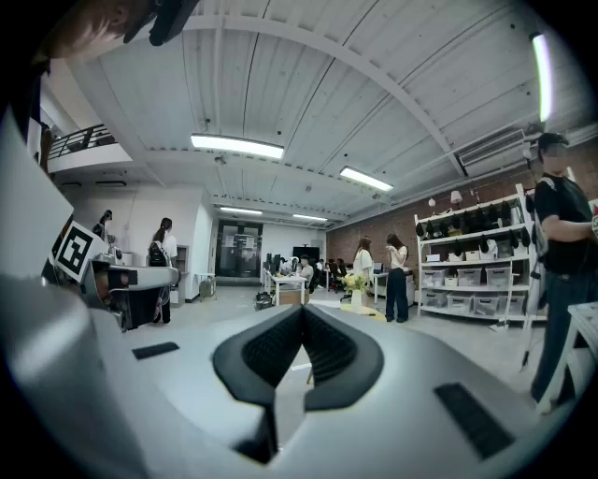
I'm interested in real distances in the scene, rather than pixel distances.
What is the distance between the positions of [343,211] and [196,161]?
181.29 inches

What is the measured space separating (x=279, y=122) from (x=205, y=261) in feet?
13.408

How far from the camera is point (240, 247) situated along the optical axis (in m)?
4.993

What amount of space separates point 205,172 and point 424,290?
5.134 meters

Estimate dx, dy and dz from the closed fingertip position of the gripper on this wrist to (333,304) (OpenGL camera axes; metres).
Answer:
(0.226, -0.465, -0.872)

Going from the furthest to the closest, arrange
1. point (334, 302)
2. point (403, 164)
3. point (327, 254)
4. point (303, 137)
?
point (327, 254), point (403, 164), point (303, 137), point (334, 302)

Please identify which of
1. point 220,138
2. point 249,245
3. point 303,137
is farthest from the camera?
point 249,245

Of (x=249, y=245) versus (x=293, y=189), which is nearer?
(x=293, y=189)

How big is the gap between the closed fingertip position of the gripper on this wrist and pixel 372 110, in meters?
2.176

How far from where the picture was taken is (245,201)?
4120 mm

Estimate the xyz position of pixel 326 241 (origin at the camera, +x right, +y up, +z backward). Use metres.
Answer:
(1.015, -0.292, -6.208)

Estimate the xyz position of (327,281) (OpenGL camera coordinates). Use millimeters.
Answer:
(902, -1749, -5173)

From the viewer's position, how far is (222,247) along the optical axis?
15.788 feet

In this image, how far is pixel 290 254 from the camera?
5.533 meters

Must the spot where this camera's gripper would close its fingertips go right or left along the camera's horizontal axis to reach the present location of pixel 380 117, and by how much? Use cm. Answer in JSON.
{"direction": "right", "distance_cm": 100.8}

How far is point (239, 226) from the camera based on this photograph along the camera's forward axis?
5101 mm

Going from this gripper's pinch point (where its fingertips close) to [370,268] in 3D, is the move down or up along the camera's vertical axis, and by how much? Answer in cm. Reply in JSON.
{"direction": "down", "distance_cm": 47.2}

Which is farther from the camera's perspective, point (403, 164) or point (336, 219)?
point (336, 219)

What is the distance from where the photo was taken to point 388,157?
212.0 cm

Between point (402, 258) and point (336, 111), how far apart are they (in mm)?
2438

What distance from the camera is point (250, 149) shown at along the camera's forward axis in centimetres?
155.7

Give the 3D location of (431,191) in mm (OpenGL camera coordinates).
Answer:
(2974, 1027, -2537)

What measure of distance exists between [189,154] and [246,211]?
6.855 feet

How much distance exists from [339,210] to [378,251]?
1.907m

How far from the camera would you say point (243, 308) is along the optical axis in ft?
9.038

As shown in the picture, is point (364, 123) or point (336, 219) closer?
point (364, 123)

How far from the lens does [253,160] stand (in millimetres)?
2302
